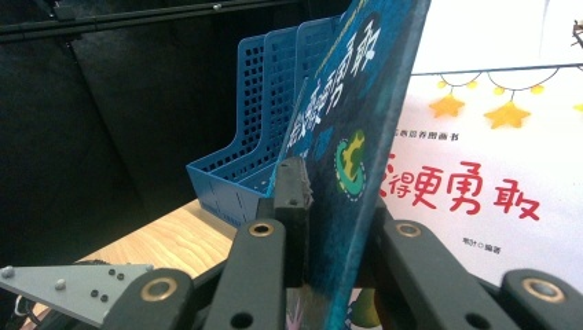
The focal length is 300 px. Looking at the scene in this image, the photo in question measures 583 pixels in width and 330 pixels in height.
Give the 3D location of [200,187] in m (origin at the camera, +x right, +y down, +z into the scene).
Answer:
(-0.165, 0.040, 0.546)

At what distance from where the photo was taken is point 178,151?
1.385 meters

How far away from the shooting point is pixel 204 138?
145.1cm

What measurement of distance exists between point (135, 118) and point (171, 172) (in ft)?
0.929

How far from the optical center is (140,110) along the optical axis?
1.253 m

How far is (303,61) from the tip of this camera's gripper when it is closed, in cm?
41.3

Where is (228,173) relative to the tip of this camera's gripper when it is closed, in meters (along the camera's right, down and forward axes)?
(-0.118, 0.006, 0.420)

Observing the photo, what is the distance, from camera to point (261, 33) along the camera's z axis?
59.67 inches

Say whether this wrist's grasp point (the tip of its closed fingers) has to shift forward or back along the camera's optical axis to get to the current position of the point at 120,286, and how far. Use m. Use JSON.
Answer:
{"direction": "forward", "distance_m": 0.107}

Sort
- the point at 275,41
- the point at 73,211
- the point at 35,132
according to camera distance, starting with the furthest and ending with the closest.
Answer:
the point at 73,211 > the point at 35,132 > the point at 275,41

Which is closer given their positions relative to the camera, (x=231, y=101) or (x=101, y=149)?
(x=101, y=149)

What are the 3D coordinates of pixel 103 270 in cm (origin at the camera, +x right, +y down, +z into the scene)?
(-13.8, 7.7, 21.9)

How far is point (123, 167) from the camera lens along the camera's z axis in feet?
4.085

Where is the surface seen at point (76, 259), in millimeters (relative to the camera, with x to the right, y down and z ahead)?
(-853, 373, 1181)

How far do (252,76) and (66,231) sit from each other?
1.039m

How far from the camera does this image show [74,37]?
1.079 m

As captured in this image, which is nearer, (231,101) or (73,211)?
(73,211)

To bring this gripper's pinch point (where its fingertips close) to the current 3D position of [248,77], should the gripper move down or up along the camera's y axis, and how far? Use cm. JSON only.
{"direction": "up", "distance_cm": 19.0}

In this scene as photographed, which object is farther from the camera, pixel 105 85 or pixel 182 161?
pixel 182 161

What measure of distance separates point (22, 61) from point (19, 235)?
602mm

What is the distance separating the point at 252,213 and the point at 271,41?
1.022 ft

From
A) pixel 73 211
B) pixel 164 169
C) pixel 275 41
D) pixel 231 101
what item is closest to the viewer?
pixel 275 41

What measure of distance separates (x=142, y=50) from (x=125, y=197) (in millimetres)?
619

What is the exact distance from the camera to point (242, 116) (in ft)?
2.055

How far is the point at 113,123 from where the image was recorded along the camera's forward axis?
1196 mm

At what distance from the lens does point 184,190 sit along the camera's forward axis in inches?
56.99

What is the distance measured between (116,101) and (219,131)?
0.465m
